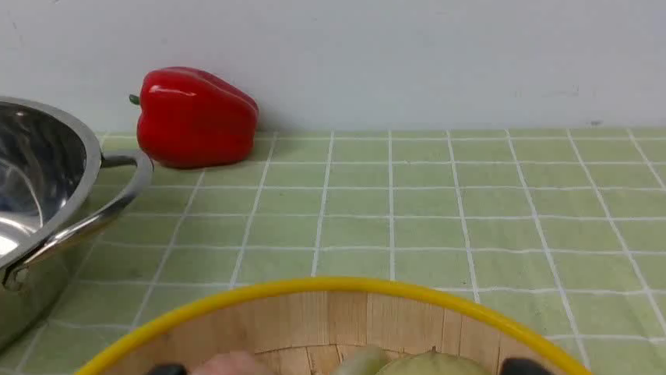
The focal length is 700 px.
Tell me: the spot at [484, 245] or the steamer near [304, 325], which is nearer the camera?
the steamer near [304, 325]
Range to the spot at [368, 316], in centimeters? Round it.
approximately 30 cm
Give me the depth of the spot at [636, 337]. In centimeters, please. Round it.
approximately 34 cm
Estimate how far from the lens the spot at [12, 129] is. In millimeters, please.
approximately 435 mm
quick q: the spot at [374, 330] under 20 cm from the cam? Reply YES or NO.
NO
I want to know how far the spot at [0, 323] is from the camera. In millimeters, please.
approximately 319 mm
